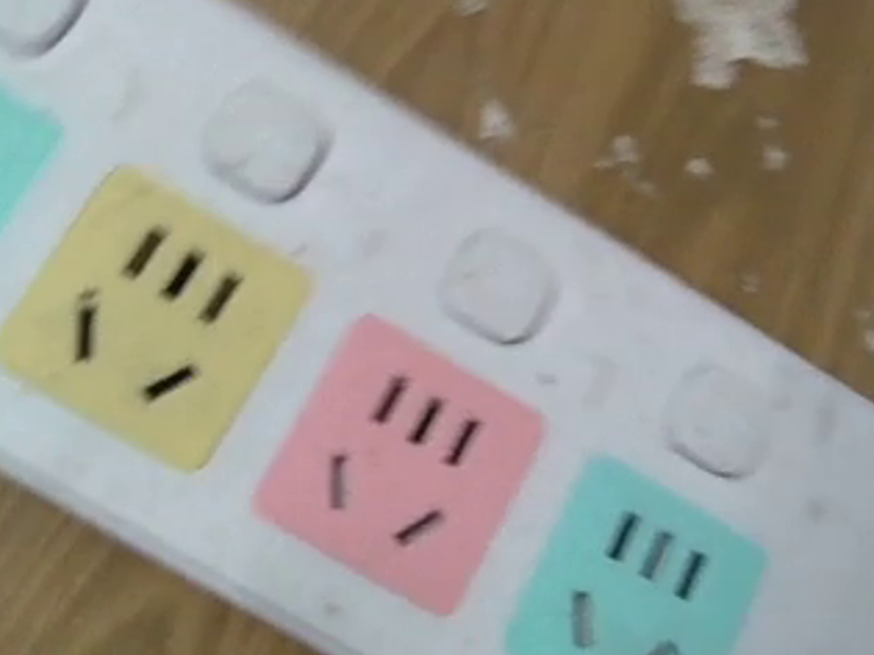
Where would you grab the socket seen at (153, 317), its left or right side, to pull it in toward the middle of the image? right
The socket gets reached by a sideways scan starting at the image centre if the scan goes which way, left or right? left
